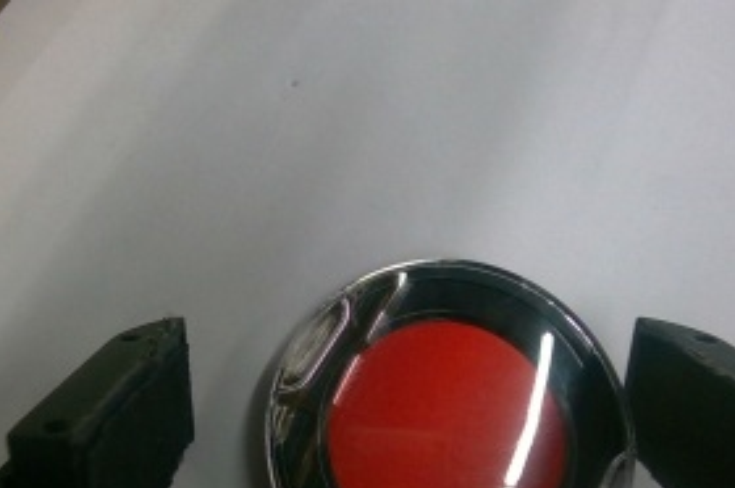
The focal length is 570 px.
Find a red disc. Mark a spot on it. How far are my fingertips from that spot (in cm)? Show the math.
Where the fingertips would meet: pixel (405, 352), depth ≈ 11.4 cm
Red disc: pixel (447, 426), depth ≈ 10.0 cm
Ahead = object depth − fingertip depth = 10.0 − 11.4 = -1.4 cm
Right of the fingertips ≈ 0.6 cm
Down from the fingertips ≈ 1.2 cm
Total distance = √(ahead² + right² + down²) = √((-1.4)² + 0.6² + 1.2²) = 1.9 cm
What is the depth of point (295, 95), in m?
0.132
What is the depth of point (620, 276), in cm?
12.0
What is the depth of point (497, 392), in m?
0.102
